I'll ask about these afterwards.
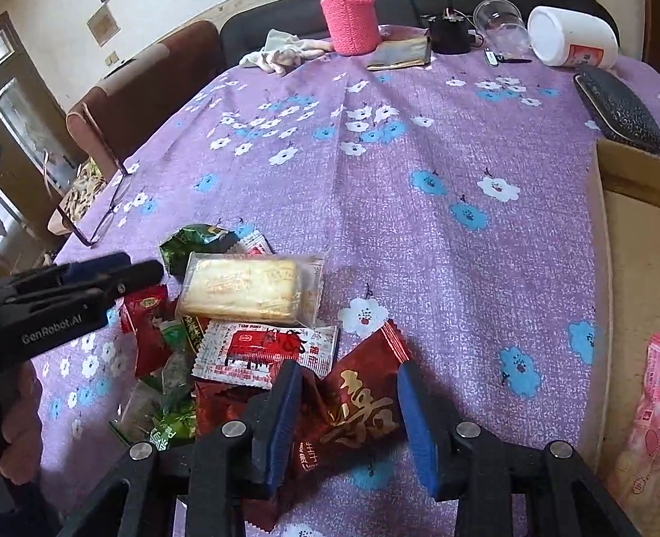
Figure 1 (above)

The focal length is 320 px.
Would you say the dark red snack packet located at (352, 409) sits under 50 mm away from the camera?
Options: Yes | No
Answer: No
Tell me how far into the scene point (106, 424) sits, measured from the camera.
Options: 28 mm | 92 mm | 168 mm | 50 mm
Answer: 168 mm
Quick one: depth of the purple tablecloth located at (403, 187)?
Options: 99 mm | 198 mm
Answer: 198 mm
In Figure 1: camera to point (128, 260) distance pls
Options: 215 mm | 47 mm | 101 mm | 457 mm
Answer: 215 mm
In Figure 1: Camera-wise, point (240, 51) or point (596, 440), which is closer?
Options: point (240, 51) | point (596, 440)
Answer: point (596, 440)
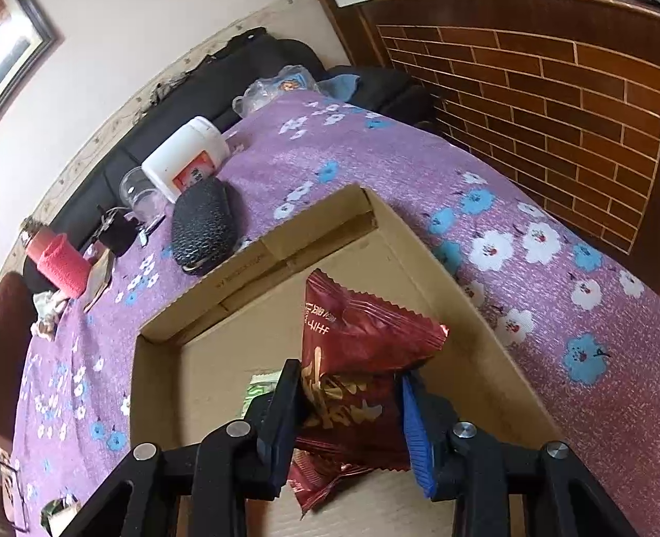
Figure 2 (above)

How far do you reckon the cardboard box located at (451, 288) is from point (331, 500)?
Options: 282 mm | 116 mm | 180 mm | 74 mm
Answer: 116 mm
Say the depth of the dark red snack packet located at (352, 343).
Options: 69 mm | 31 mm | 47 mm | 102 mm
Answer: 102 mm
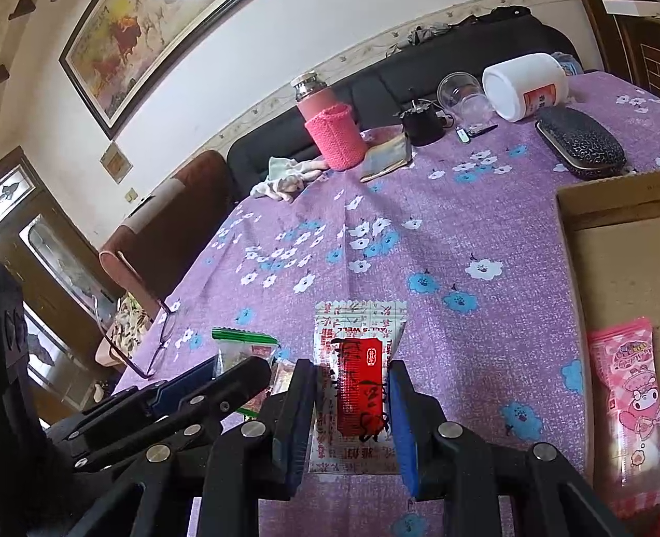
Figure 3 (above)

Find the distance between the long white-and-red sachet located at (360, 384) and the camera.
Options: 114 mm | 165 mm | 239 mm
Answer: 114 mm
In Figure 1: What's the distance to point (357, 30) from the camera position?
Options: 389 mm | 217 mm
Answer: 389 mm
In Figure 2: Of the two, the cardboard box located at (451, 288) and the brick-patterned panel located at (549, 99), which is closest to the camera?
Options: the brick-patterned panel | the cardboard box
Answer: the cardboard box
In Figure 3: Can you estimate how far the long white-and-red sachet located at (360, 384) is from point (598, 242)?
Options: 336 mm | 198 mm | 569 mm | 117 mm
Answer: 198 mm
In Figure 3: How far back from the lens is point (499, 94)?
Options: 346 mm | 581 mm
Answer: 346 mm
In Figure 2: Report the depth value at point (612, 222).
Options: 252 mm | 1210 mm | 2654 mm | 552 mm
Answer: 552 mm
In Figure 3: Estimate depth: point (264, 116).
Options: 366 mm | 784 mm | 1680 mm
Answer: 1680 mm
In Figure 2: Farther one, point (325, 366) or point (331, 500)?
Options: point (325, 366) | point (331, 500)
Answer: point (331, 500)
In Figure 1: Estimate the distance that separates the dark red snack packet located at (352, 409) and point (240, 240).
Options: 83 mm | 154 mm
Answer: 154 mm
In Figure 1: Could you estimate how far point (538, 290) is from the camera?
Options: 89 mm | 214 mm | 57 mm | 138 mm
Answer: 138 mm
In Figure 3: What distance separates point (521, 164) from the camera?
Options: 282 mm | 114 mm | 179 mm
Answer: 282 mm
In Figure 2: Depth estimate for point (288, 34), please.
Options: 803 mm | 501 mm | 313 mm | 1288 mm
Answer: 1288 mm
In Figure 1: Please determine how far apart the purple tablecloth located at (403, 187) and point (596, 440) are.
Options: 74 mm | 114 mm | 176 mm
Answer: 176 mm
